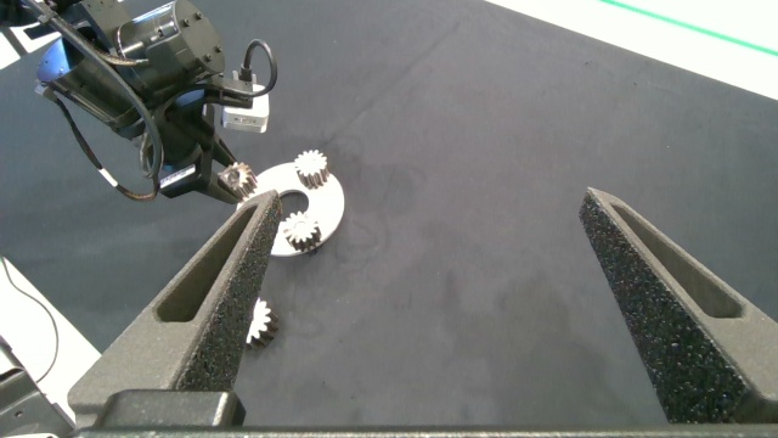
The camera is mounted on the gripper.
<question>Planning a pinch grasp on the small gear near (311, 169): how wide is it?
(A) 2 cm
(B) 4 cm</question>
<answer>B</answer>
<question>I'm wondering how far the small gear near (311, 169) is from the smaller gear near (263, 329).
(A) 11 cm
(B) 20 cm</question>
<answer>B</answer>
